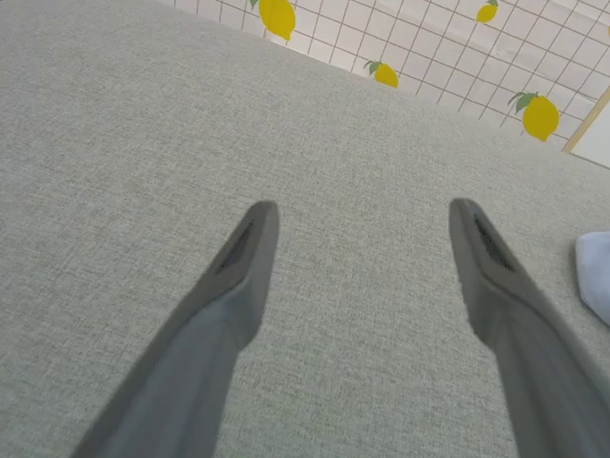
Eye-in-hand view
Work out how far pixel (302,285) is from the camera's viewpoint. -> Depth: 7.9 inches.
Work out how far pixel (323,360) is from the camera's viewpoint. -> Depth: 7.1 inches.
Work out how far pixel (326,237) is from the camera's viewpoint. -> Depth: 8.8 inches.
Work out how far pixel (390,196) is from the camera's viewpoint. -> Depth: 10.2 inches.
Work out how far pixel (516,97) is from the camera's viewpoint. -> Depth: 32.9 inches.
